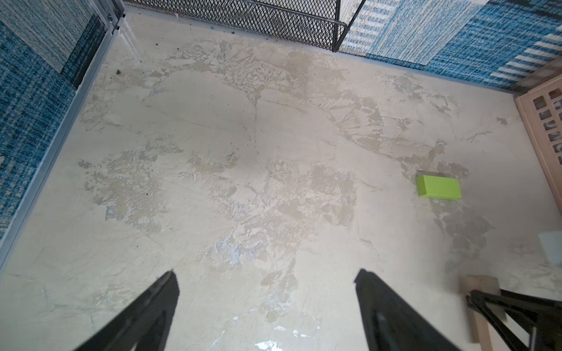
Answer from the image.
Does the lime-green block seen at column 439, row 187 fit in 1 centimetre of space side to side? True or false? false
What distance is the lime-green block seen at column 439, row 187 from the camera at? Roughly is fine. about 0.30 metres
